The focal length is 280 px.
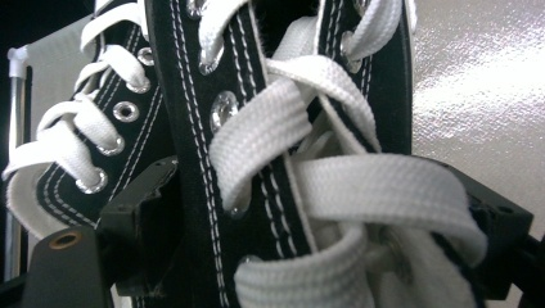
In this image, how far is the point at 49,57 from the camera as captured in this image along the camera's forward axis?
0.261 meters

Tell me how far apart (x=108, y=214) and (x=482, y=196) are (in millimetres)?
90

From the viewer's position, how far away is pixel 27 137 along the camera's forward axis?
0.268 m

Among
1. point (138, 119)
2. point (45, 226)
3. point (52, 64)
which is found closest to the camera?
point (45, 226)

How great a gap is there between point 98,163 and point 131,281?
0.063 metres

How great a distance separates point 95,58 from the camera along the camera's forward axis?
13.6 cm

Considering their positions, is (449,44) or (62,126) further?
(449,44)

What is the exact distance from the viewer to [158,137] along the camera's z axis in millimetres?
108

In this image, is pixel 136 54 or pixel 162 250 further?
pixel 136 54

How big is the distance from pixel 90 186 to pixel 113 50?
66 millimetres

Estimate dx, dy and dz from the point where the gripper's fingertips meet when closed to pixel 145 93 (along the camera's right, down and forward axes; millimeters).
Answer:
(-66, -34, 14)

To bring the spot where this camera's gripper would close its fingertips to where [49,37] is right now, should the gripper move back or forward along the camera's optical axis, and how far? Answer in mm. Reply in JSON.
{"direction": "forward", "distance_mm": 152}

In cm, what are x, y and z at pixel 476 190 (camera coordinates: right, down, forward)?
(5.3, 1.0, 7.2)

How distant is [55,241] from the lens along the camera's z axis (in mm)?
60

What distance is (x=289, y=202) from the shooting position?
5.4cm

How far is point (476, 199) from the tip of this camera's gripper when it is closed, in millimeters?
61

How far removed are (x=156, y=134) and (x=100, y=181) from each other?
0.026 meters

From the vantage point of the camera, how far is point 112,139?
114 mm

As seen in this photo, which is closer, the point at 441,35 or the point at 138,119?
the point at 138,119

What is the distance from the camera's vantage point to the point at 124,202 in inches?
2.65

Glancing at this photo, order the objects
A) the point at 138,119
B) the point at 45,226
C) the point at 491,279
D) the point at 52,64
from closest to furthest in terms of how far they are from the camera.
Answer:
the point at 491,279
the point at 45,226
the point at 138,119
the point at 52,64

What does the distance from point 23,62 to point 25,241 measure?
6.75 inches

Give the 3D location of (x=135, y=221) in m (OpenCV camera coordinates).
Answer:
(-0.031, 0.016, 0.064)

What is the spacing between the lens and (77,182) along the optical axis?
0.343 feet

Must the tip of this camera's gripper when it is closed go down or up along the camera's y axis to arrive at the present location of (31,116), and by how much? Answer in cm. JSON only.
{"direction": "up", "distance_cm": 4.2}

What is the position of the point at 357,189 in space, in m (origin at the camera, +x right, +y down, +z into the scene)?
(0.016, 0.007, 0.051)

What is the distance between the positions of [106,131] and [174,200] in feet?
0.189
